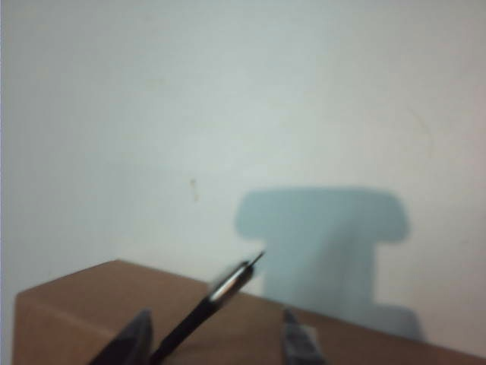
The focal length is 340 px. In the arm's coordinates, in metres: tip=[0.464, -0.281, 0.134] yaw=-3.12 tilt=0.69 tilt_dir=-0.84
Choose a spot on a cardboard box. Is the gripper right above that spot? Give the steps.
Cardboard box: pixel (68, 315)
Going straight down, the gripper lands at: (315, 261)
Error right in the image ≈ -0.090 m
Error up in the image ≈ -0.022 m
Image right, in the arm's axes = (cos(yaw), sin(yaw)) = (cos(-3.12), sin(-3.12)) = (-1.000, -0.022)
Image up, in the arm's axes = (-sin(yaw), cos(yaw)) = (0.022, -1.000)
Move = error right × image right + error up × image up = -0.090 × (-1.000, -0.022) + (-0.022) × (0.022, -1.000) = (0.090, 0.024) m
New position = tip + move = (0.464, -0.281) + (0.090, 0.024) = (0.554, -0.257) m
Length of the move = √(0.090² + 0.024²) = 0.093 m
Lined up (within 0.02 m)? 0.093 ≥ 0.02, so no
